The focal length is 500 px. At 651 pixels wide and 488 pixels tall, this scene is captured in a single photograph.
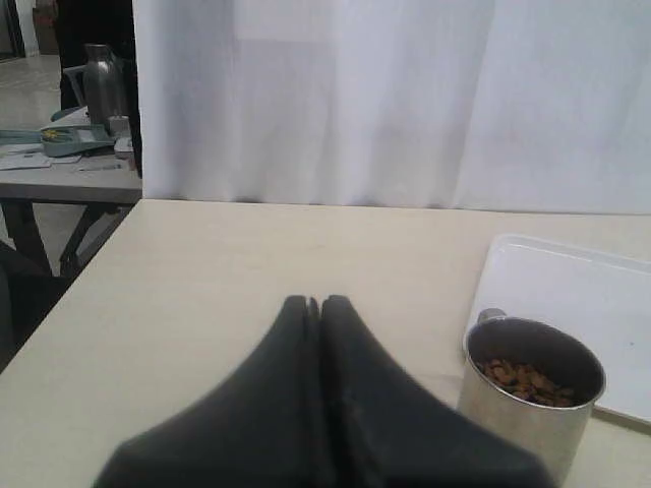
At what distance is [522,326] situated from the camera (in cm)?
35.1

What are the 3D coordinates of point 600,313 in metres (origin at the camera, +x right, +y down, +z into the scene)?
(0.264, 0.088, 0.482)

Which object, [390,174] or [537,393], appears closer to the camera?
[537,393]

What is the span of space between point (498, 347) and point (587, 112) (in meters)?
0.402

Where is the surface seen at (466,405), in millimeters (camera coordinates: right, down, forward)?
(92, 118, 325)

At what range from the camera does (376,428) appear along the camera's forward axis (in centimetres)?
6.3

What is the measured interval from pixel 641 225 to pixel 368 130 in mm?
378

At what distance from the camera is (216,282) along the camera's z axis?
1.674 ft

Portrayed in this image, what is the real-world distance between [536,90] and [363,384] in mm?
620

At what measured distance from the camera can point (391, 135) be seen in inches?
25.01

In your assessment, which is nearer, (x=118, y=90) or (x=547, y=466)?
(x=547, y=466)

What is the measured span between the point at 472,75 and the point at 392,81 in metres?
0.096

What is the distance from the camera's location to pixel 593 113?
2.054 feet

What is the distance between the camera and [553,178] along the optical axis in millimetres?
667

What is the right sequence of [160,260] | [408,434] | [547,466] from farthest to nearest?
1. [160,260]
2. [547,466]
3. [408,434]

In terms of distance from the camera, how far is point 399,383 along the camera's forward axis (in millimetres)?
78

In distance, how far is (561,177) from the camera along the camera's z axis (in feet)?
2.188

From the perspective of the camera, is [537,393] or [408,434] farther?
[537,393]

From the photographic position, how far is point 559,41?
58.7 cm

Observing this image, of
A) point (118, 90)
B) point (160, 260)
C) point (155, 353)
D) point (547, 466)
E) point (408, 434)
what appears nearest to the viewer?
point (408, 434)

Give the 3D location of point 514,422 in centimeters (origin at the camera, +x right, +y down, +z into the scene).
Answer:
(11.1, 11.7, 29.4)

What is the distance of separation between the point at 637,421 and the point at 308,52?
47.6cm

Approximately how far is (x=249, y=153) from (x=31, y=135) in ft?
1.743
